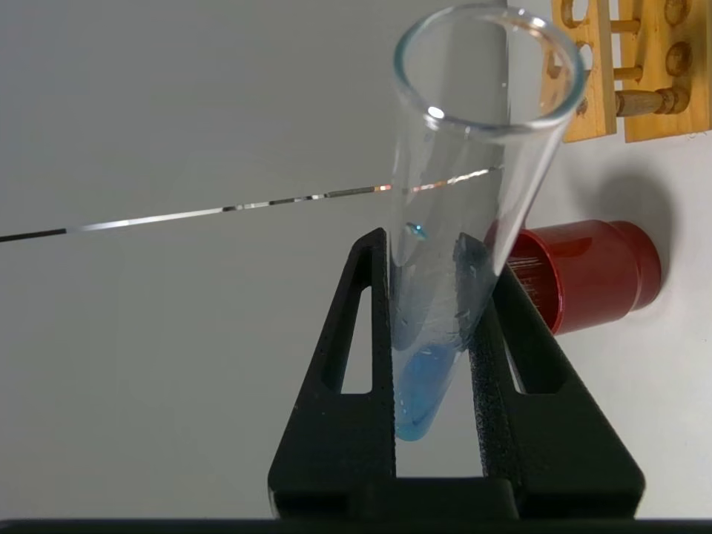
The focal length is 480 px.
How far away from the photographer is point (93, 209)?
0.401 meters

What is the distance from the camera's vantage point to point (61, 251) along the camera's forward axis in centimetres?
40.1

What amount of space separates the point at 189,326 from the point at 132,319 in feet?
0.153

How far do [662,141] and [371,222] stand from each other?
9.70 inches

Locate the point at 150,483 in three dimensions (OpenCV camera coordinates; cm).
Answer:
(-18.6, 19.6, 44.4)

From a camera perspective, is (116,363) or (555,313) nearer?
(555,313)

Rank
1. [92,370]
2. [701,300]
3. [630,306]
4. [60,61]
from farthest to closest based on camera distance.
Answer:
1. [92,370]
2. [60,61]
3. [630,306]
4. [701,300]

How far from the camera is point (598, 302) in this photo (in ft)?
1.025

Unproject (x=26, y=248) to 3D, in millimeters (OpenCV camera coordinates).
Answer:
(-262, -15, 394)

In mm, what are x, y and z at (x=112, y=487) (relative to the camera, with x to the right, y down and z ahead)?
(-216, 196, 437)

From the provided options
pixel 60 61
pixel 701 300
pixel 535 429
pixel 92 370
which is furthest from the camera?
pixel 92 370

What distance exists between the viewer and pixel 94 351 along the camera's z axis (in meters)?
0.418

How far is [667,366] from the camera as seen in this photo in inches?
13.29

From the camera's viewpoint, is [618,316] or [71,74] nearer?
[618,316]

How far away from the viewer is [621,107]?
257 millimetres

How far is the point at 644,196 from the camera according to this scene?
331 millimetres

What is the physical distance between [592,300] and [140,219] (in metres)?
0.359

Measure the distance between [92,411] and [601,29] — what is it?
470 mm

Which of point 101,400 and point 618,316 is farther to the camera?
point 101,400

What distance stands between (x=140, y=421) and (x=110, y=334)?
0.272ft

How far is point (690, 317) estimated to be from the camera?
310 mm

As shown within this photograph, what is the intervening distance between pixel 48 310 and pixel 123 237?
8.4 centimetres

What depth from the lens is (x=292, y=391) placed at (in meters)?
0.463
